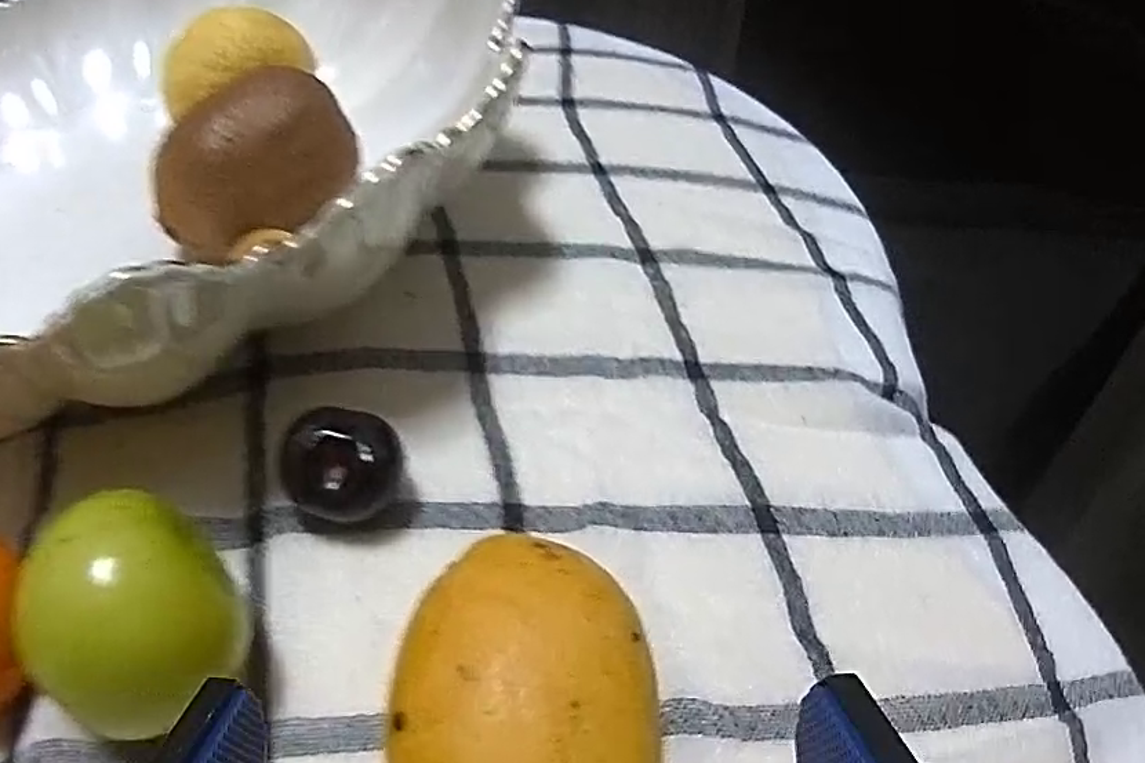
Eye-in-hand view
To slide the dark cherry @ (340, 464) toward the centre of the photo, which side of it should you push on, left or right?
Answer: Left.
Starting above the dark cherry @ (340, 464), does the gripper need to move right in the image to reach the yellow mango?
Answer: Yes.
